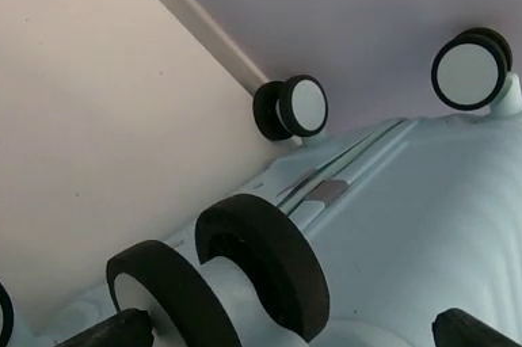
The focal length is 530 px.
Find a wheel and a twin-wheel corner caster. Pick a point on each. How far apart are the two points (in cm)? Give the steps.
Wheel: pixel (244, 229), depth ≈ 15.3 cm
Twin-wheel corner caster: pixel (289, 107), depth ≈ 46.1 cm
Difference in the image plane ≈ 11.6 cm
Depth difference = 46.1 - 15.3 = 30.8 cm
Total distance = √(difference in the image plane² + depth difference²) = √(11.6² + 30.8²) = 32.9 cm
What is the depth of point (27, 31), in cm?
30.7
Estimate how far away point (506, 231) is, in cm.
28.8
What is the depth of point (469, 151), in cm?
35.6
